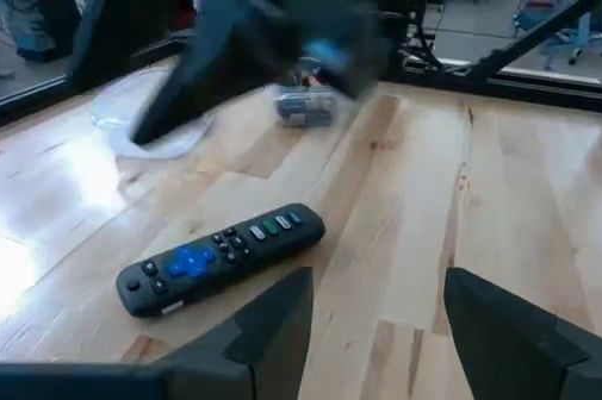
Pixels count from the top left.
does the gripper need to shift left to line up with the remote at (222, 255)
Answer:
yes
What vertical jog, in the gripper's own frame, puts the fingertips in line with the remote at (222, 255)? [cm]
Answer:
down by 5.5
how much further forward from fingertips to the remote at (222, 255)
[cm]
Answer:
13.3
